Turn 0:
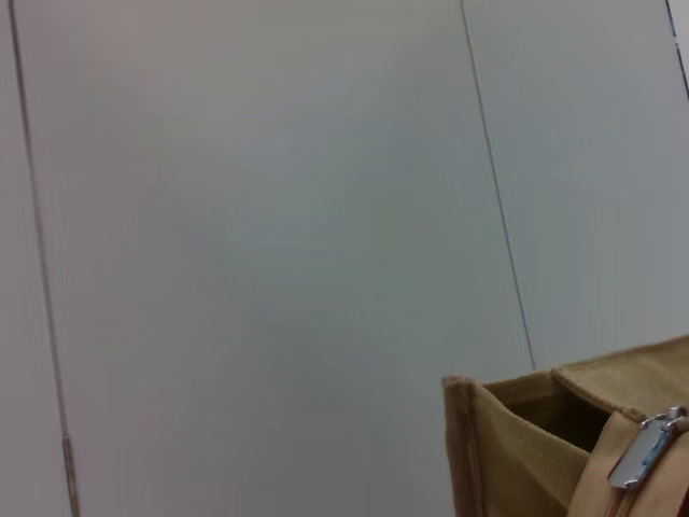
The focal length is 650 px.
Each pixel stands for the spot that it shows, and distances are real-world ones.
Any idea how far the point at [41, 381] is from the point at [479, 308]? 13.4 inches
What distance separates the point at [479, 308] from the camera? 21.9 inches
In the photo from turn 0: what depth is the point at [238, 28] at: 18.6 inches
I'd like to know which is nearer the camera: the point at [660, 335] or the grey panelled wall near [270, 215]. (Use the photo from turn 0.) The grey panelled wall near [270, 215]
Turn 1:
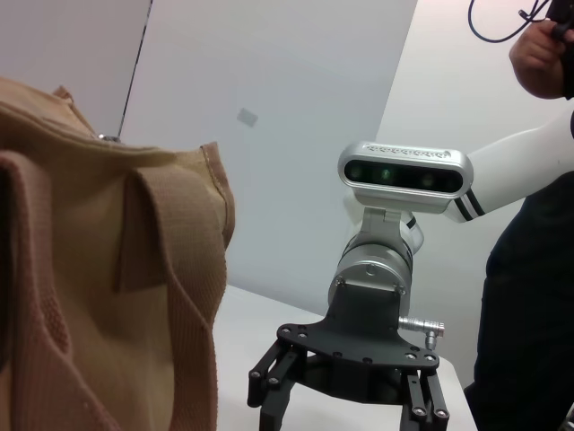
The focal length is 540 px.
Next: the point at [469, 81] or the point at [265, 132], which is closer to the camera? The point at [265, 132]
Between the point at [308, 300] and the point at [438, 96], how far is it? 42.1 inches
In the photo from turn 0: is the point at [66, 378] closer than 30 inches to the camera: Yes
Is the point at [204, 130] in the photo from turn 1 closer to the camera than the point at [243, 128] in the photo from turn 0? No
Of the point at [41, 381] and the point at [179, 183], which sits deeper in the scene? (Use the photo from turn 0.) The point at [179, 183]
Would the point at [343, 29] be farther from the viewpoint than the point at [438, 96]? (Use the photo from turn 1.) No
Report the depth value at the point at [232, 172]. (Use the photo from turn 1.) 38.1 inches
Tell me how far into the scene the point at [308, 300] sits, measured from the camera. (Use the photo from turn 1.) 39.6 inches
